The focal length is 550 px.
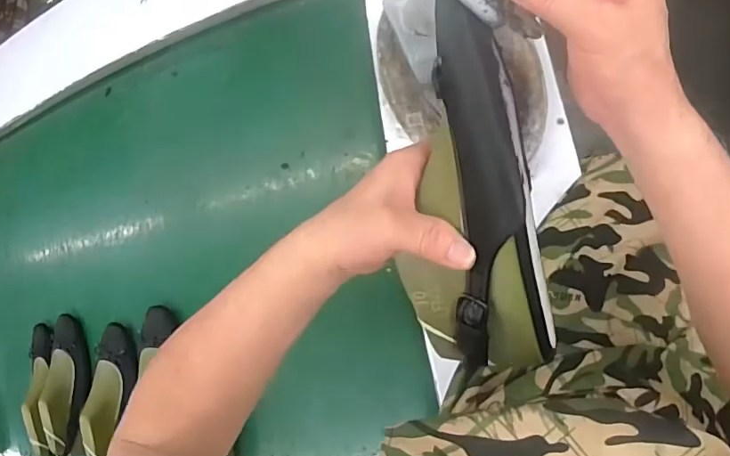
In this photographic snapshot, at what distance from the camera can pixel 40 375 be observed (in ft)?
2.949

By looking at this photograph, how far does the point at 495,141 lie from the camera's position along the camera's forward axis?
30.0 centimetres

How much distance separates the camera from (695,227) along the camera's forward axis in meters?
0.272

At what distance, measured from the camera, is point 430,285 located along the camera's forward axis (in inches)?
15.13

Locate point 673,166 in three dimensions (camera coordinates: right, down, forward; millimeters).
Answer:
(166, -33, 264)

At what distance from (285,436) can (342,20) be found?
67.4cm

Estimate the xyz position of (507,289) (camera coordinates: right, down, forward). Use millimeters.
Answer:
(92, 40, 347)

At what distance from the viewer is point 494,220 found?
1.051 feet

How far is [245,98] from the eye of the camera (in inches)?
35.63

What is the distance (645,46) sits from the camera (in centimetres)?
23.8

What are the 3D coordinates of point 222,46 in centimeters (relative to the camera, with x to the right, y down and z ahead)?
(-27.2, -31.9, 94.0)

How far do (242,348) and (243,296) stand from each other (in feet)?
0.117

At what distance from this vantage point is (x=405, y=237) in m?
0.351

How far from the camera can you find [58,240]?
106.9cm
